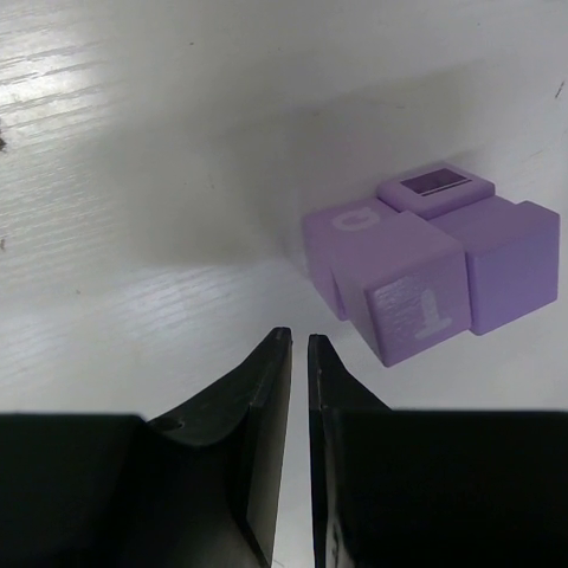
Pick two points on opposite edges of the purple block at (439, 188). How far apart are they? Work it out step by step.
True size ≈ 3.1 cm
Edges: (390, 205), (476, 176)
Size in pixels = √((476 − 390)² + (205 − 176)²) = 91 px
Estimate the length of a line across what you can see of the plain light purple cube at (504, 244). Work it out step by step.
True size ≈ 3.8 cm
Edges: (487, 199), (530, 311)
Size in pixels = √((530 − 487)² + (311 − 199)²) = 120 px
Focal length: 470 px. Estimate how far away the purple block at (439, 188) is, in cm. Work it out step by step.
Distance = focal length × true size ÷ size in pixels = 470 × 3.1 ÷ 91 = 16.0 cm
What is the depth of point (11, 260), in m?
0.142
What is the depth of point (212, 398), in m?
0.089
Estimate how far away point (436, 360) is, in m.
0.227
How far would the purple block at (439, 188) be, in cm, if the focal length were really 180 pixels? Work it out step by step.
Distance = focal length × true size ÷ size in pixels = 180 × 3.1 ÷ 91 = 6.1 cm
